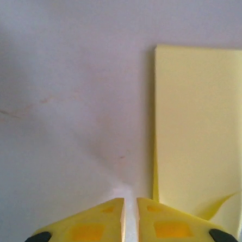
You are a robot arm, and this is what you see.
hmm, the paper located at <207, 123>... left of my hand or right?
right
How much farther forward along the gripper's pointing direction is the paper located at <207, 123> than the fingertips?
4.5 cm
